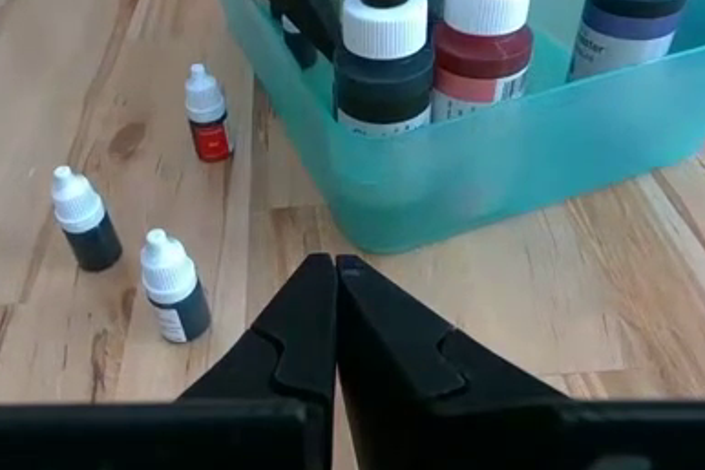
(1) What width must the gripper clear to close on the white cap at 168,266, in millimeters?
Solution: ~18mm.
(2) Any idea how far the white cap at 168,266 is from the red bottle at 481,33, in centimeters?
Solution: ~12.8cm.
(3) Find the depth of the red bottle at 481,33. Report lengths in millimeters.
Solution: ~196mm.
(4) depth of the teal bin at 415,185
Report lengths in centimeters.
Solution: ~20.7cm.
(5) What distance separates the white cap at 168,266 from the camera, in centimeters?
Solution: ~19.6cm.
